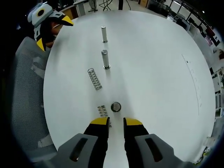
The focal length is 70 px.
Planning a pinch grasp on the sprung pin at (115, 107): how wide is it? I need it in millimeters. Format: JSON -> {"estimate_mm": 22}
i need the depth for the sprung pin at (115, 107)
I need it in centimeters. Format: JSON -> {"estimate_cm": 15.6}
